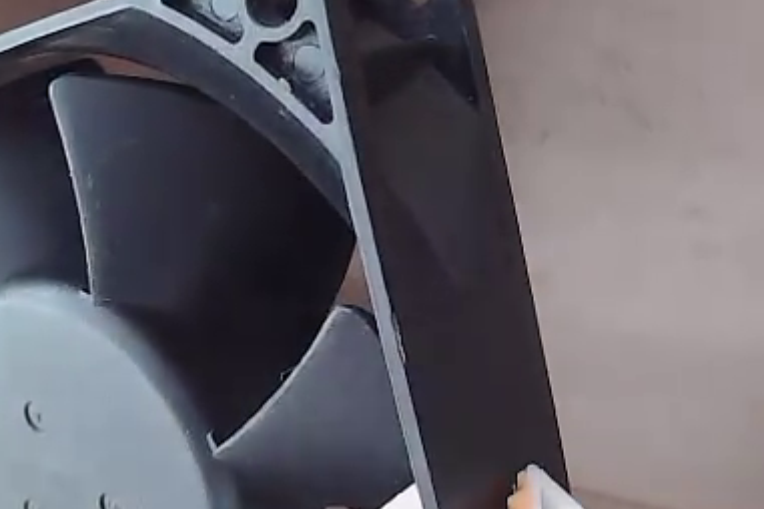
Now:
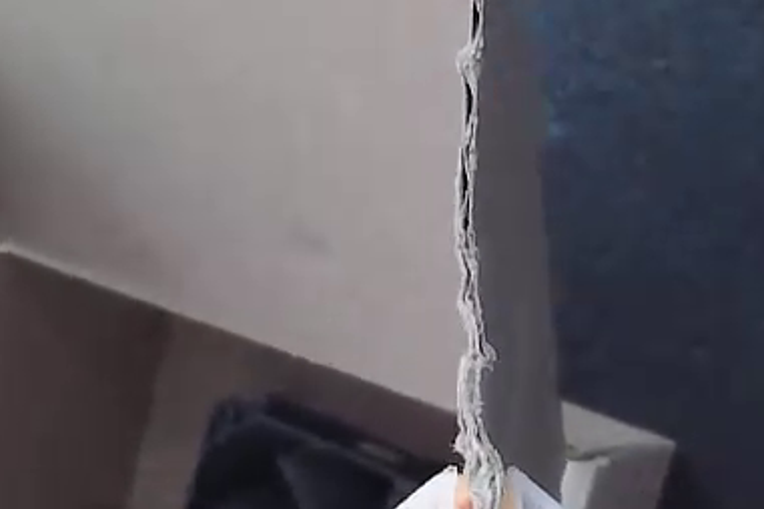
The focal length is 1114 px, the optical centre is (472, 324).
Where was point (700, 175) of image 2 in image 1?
out of view
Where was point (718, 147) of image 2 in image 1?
out of view
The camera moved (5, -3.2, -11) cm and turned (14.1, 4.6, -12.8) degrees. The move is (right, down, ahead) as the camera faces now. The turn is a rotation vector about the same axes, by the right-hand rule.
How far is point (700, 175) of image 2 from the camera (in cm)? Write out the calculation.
Match in image 1: out of view, so can't triangulate
Estimated depth ≈ 29.6 cm
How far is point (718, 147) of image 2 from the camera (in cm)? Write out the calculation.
Match in image 1: out of view, so can't triangulate
Estimated depth ≈ 29.5 cm
